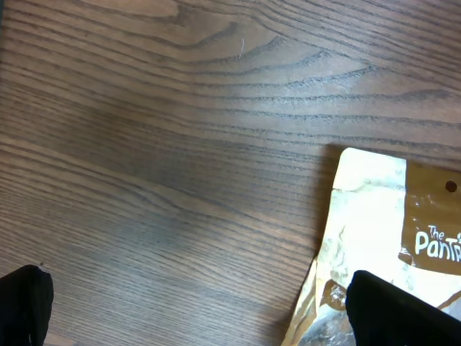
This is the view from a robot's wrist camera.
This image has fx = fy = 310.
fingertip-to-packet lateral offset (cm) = 13.9 right
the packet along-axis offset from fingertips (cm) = 9.2
